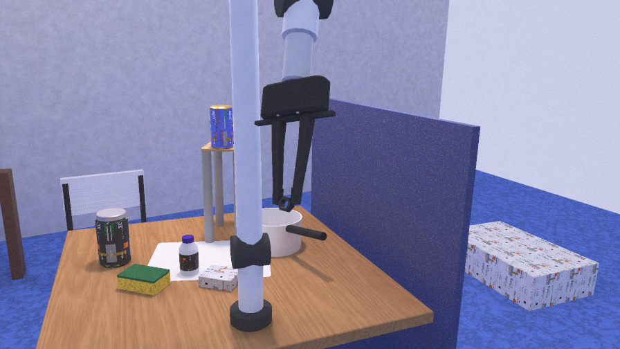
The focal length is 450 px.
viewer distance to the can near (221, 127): 4.3 feet
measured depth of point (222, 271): 3.8 feet
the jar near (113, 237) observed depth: 4.0 feet
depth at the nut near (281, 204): 2.1 feet
